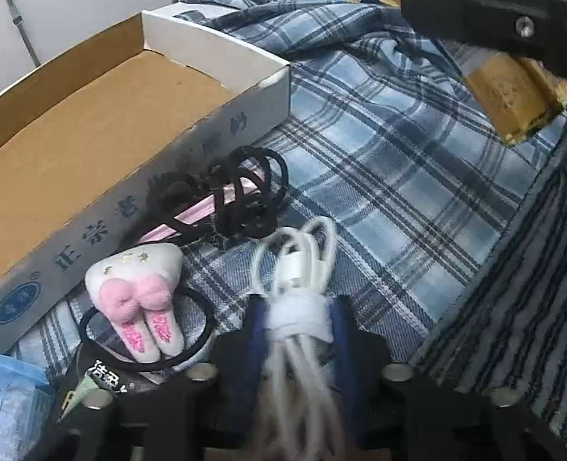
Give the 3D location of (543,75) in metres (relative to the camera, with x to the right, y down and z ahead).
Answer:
(0.070, -0.041, 0.069)

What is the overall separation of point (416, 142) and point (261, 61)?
0.11m

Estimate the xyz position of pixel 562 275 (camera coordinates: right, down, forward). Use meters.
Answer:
(0.110, 0.019, 0.106)

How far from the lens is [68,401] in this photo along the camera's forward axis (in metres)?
0.11

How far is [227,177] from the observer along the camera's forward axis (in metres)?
0.17

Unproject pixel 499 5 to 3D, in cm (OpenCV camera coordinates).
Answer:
(5.0, -5.2, 5.7)

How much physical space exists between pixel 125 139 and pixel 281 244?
13.5cm

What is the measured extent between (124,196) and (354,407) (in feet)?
0.42

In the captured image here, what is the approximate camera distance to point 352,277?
15.7 centimetres

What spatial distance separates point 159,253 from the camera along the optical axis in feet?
0.48

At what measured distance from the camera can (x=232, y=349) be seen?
3.60 inches

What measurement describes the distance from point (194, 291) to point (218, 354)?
0.226 feet

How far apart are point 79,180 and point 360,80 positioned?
0.695 ft

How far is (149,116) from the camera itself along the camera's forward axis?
0.739 feet

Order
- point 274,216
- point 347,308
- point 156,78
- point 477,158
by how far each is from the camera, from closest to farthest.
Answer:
1. point 347,308
2. point 274,216
3. point 477,158
4. point 156,78

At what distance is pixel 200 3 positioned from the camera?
37.6 cm

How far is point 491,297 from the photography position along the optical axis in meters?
0.12

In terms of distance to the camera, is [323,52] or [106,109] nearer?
[106,109]

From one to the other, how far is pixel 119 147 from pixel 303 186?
0.413 ft

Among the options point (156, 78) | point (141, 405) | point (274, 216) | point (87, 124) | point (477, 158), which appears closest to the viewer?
point (141, 405)

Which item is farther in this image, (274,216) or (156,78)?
(156,78)

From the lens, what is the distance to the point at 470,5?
6.4 centimetres

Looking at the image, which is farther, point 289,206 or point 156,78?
point 156,78
